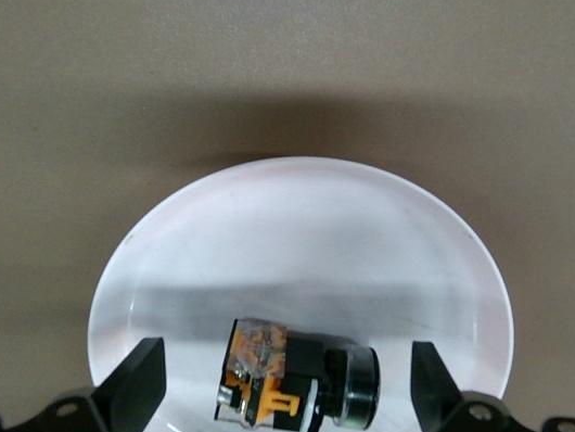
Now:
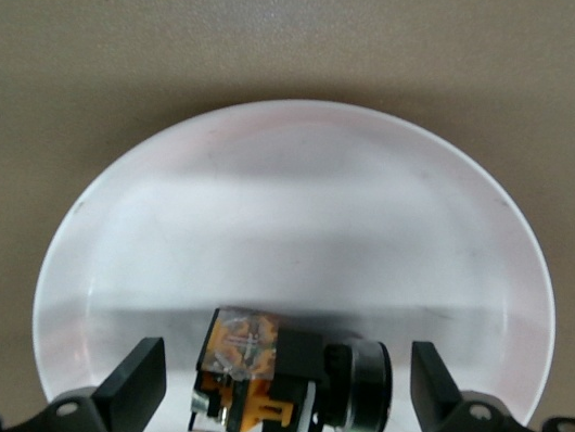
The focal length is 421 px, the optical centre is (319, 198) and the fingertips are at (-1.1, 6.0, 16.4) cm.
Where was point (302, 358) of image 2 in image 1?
[306, 360]
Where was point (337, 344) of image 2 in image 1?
[335, 349]
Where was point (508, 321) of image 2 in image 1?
[477, 330]
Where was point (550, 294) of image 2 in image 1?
[509, 310]
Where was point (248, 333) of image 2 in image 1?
[262, 340]
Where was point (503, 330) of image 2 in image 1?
[474, 337]
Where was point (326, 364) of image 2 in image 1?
[325, 365]
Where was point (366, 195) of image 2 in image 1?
[359, 228]
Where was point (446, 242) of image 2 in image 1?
[425, 265]
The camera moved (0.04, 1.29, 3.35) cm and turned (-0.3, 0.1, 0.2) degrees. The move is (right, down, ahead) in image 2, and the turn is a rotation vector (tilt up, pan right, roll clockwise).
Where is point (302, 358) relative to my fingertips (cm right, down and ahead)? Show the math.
Same point in image 1: (306, 360)
Lens distortion: small
Without the rotation = (306, 360) rotated by (0.3, -0.1, -0.2) degrees = (306, 358)
Disparity in x = 306 - 302 = 4 px, too small to triangulate
Estimated depth ≈ 14.5 cm
Right of the camera = (x - centre x) · depth / focal length = (302 - 319) · 14.5 / 421 = -0.6 cm
Down from the camera = (y - centre y) · depth / focal length = (358 - 198) · 14.5 / 421 = 5.5 cm
Offset = (right, down, depth) - fingertips = (-0.6, 5.5, 14.5) - (-1.1, 6.0, 16.4) = (0.5, -0.5, -1.9) cm
Would closing now pinch that exact spot? yes
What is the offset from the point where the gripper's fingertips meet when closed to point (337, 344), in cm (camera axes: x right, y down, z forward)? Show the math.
Same point in image 1: (335, 349)
Lens distortion: small
Without the rotation = (335, 349) rotated by (0.3, -0.1, -0.2) degrees = (335, 346)
Disparity in x = 335 - 337 = -2 px, too small to triangulate
Estimated depth ≈ 15.6 cm
Right of the camera = (x - centre x) · depth / focal length = (337 - 319) · 15.6 / 421 = 0.7 cm
Down from the camera = (y - centre y) · depth / focal length = (344 - 198) · 15.6 / 421 = 5.4 cm
Offset = (right, down, depth) - fingertips = (0.7, 5.4, 15.6) - (-1.1, 6.0, 16.4) = (1.8, -0.6, -0.8) cm
Would closing now pinch that exact spot? yes
